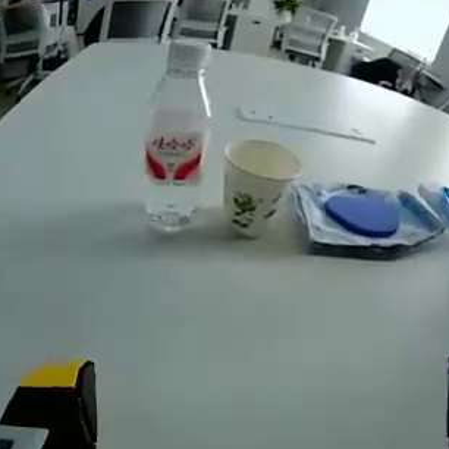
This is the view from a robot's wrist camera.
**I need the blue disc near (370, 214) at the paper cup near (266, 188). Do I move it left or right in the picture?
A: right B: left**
B

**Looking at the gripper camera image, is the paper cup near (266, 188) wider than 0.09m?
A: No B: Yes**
A

